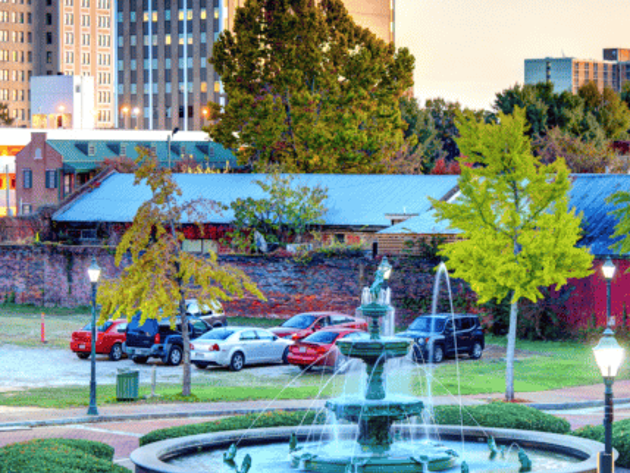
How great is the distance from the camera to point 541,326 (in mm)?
54562

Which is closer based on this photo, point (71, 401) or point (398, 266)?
point (71, 401)

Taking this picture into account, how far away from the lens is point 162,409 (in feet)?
123

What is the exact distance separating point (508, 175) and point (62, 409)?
13.4 m

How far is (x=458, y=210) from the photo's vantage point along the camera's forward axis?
40.7 m

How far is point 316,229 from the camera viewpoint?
69.5 metres

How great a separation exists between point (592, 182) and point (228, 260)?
1516 centimetres

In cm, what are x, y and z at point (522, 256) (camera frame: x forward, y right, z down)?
(4053, 564, 54)

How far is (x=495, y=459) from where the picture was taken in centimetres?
2805

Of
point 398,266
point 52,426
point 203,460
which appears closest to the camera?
point 203,460

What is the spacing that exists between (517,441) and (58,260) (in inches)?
1540

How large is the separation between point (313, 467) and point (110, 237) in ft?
144

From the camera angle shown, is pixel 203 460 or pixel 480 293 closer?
pixel 203 460

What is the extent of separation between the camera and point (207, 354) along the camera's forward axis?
156ft

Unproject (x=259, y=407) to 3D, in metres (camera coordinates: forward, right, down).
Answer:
(37.54, -1.40, 4.29)

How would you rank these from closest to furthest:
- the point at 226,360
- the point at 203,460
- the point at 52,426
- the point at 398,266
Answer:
the point at 203,460, the point at 52,426, the point at 226,360, the point at 398,266

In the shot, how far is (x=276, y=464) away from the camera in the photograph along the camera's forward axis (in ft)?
90.6

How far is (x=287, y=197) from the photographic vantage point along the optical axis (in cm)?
6909

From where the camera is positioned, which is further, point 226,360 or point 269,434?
point 226,360

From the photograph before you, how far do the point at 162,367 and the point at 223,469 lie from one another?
21257 millimetres

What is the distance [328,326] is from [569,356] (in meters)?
8.19

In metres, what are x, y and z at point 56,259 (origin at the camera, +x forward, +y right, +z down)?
(65.61, -11.31, 0.99)

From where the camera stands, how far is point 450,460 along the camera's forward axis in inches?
1058
